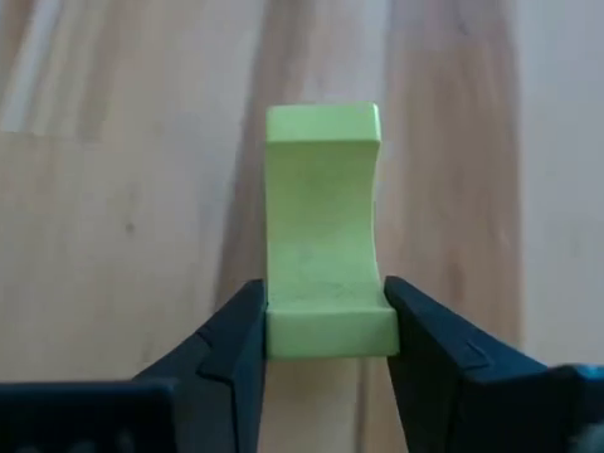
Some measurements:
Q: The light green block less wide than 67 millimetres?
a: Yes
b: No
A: a
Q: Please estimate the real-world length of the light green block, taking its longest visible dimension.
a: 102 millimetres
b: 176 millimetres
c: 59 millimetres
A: c
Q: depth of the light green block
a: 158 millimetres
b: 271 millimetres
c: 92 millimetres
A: c
